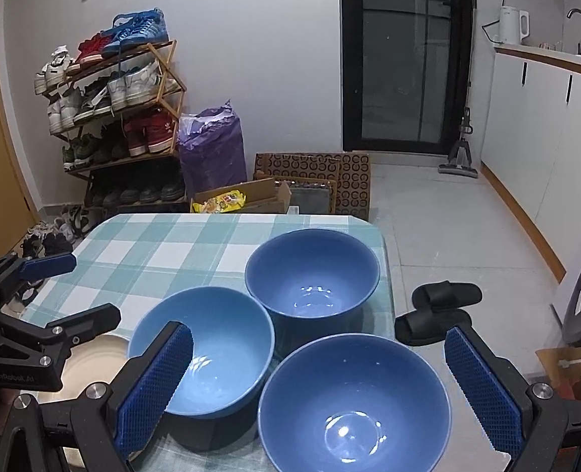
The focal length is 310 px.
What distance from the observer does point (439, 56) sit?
57.44 inches

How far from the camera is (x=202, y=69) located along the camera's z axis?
1123 mm

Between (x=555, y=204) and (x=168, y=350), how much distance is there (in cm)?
143.8

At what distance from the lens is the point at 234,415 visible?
311 millimetres

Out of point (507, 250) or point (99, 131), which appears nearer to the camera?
point (507, 250)

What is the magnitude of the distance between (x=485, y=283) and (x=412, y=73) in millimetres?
1299

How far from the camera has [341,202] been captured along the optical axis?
4.223 feet

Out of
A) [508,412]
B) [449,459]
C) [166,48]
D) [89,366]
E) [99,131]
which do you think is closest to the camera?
[508,412]

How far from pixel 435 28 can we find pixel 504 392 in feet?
6.470

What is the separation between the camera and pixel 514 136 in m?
1.264

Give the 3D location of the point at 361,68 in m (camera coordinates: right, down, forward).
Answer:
(0.400, -0.996, 1.597)

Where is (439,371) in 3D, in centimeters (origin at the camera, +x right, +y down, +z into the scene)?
(41.9, 39.0, 74.9)

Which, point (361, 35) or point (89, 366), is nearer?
point (89, 366)

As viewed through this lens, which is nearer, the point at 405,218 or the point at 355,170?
the point at 355,170

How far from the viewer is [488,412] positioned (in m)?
0.065

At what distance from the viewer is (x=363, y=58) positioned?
156.8 cm

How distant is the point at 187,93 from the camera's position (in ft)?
3.895

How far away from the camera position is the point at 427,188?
1.628m

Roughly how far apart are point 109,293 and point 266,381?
1.269 feet

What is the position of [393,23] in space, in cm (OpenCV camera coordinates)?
(56.5, -123.8, 140.5)

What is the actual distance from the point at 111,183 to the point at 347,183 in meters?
1.142

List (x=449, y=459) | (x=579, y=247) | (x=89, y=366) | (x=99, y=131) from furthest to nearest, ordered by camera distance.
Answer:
(x=99, y=131), (x=579, y=247), (x=449, y=459), (x=89, y=366)

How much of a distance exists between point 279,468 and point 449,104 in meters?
1.999
